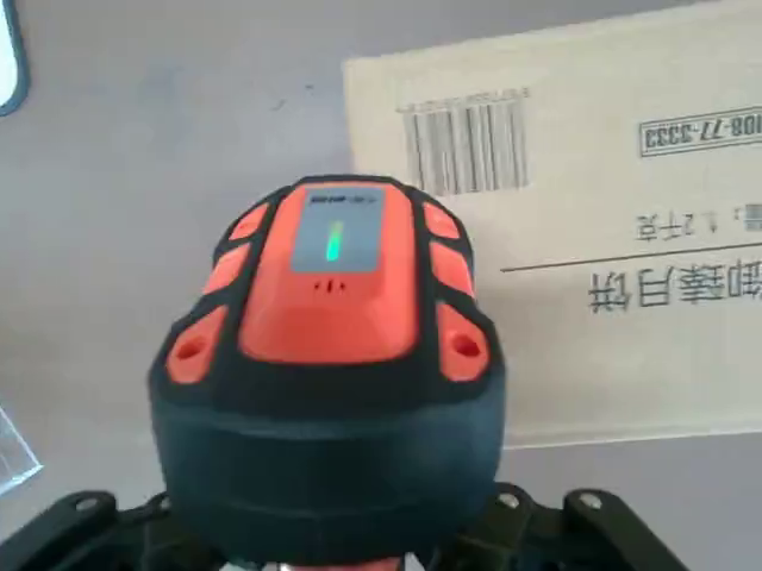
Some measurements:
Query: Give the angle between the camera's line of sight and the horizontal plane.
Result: Roughly 79°
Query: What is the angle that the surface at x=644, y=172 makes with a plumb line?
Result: Roughly 89°
